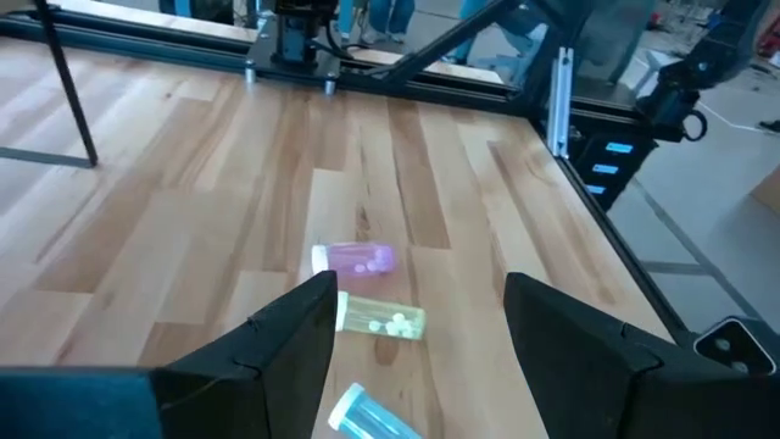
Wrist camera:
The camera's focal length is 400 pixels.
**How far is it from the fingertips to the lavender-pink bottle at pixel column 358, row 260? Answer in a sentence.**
The fingertips are 0.206 metres from the lavender-pink bottle at pixel column 358, row 260.

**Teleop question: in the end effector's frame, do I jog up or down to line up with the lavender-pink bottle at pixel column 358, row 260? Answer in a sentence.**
In gripper coordinates, the vertical direction toward the lavender-pink bottle at pixel column 358, row 260 is down.

